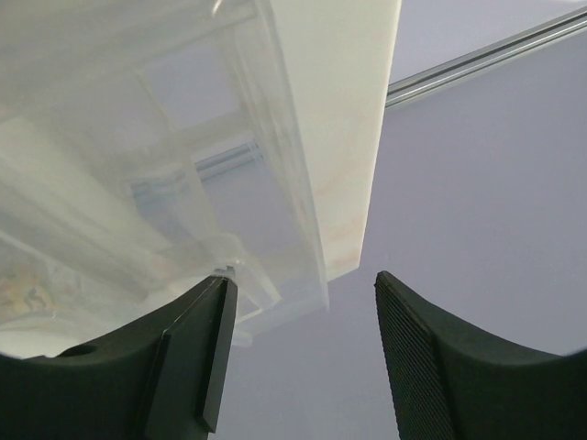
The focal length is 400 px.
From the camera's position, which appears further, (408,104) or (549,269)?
(408,104)

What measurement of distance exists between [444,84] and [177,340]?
0.742m

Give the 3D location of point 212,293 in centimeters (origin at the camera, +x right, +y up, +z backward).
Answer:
(-2.4, -2.1, -11.6)

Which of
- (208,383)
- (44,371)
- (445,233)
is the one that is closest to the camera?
(44,371)

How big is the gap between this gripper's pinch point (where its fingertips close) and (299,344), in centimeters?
46.4

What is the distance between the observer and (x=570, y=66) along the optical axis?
70.3 cm

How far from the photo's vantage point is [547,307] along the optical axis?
570 mm

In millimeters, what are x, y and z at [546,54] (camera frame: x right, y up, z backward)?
(472, 309, -715)

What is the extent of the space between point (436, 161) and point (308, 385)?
1.365 ft

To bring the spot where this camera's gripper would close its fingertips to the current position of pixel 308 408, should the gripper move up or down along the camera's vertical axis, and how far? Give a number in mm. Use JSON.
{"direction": "down", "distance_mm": 247}

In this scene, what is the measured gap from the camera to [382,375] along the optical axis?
0.563 metres

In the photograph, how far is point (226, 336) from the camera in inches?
5.05

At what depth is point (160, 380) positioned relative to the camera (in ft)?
0.242

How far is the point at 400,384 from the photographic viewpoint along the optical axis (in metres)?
0.104

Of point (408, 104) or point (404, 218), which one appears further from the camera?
point (408, 104)

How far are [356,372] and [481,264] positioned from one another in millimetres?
256

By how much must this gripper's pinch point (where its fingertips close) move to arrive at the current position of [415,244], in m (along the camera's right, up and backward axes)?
(0.191, -0.018, -0.470)

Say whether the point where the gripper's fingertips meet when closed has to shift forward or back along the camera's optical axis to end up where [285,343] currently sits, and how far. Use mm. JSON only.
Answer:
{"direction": "forward", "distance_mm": 436}

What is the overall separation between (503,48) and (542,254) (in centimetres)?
37.6

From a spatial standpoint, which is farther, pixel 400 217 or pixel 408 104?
pixel 408 104

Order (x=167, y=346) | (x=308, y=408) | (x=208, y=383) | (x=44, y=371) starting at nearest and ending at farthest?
1. (x=44, y=371)
2. (x=167, y=346)
3. (x=208, y=383)
4. (x=308, y=408)

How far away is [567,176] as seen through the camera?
63.3cm

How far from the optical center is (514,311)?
0.574 meters

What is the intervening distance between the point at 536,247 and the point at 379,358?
302 mm

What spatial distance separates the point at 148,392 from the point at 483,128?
2.396 feet

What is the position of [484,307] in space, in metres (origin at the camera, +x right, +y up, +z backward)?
(0.289, -0.132, -0.581)

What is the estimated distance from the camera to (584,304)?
56.4 cm
